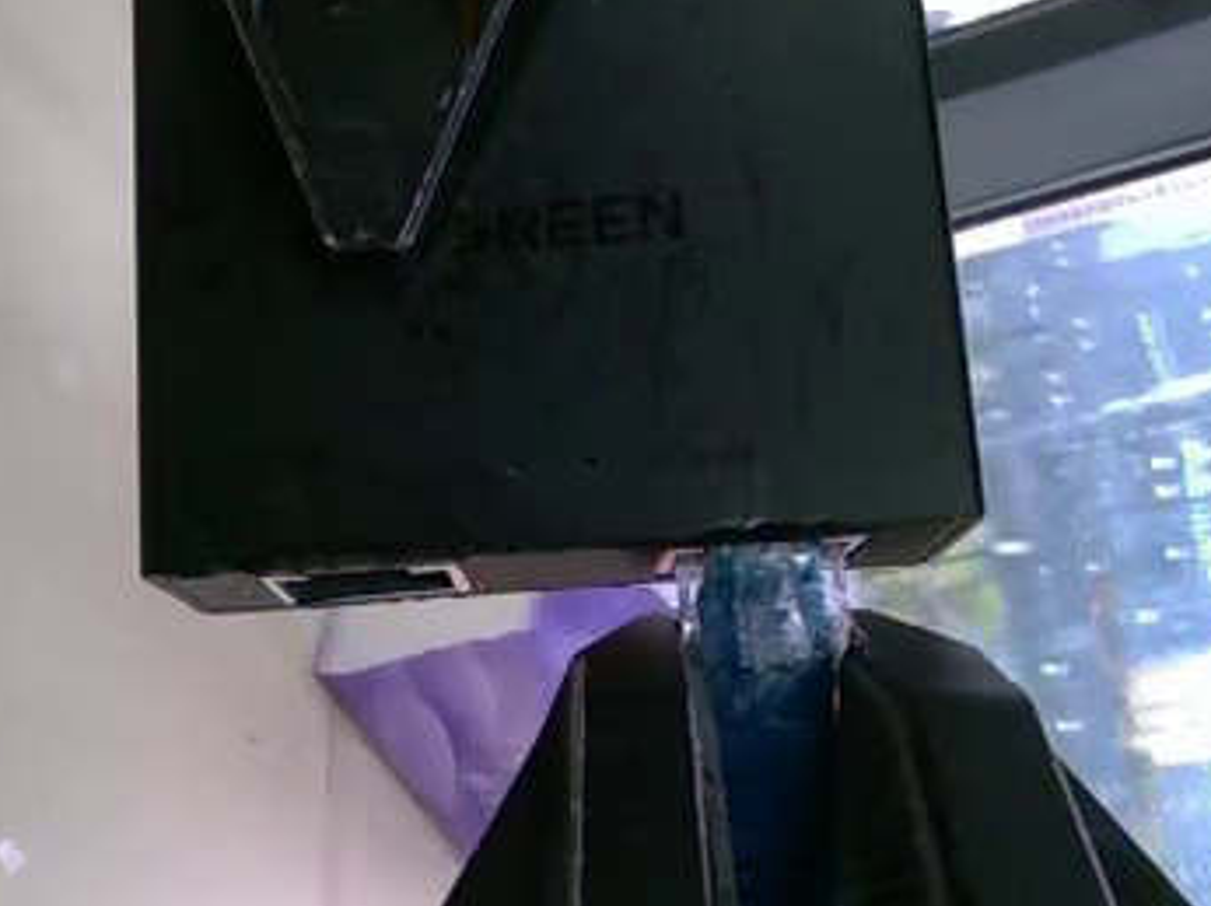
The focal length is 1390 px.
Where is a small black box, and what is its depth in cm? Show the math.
Pixel: (670, 323)
Endpoints: (142, 288), (946, 232)
Size in pixels = √((946 - 142)² + (288 - 232)²) = 806 px
Real size ≈ 6.0 cm
Depth = focal length · real size / size in pixels = 1390 · 6.0 / 806 = 10.3 cm
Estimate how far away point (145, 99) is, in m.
0.11
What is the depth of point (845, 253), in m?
0.10
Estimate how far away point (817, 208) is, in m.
0.10
